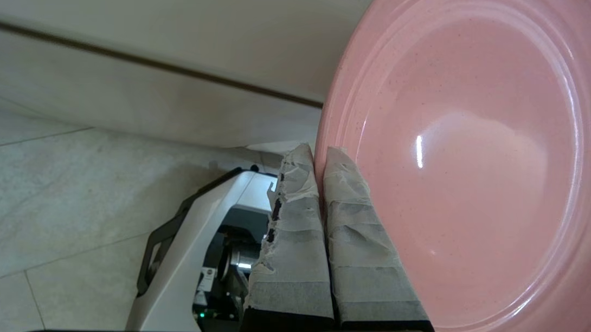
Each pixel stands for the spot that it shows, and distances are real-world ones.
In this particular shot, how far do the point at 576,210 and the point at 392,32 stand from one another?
147 mm

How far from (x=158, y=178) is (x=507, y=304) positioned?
0.953m

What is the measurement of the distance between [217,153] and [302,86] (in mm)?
871

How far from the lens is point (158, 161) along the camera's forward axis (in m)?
0.994

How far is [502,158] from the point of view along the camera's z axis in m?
0.184

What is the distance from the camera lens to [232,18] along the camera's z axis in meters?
0.199

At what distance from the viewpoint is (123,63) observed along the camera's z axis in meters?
0.209

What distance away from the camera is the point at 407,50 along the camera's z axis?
0.155 metres

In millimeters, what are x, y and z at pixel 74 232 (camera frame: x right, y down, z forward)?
(-590, 178, 914)

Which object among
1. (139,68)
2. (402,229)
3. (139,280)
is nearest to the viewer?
(402,229)

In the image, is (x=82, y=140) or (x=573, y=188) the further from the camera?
(x=82, y=140)

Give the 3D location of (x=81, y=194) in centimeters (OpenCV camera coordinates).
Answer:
(-57.2, 7.5, 92.0)

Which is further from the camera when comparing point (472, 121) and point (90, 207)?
point (90, 207)

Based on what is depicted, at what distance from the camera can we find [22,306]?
86.9 centimetres

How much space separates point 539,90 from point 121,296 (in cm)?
106.9

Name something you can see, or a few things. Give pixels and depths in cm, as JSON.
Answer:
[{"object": "pink plate", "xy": [471, 169], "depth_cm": 17.9}]

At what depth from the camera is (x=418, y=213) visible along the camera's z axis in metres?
0.172

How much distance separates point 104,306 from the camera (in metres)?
0.944
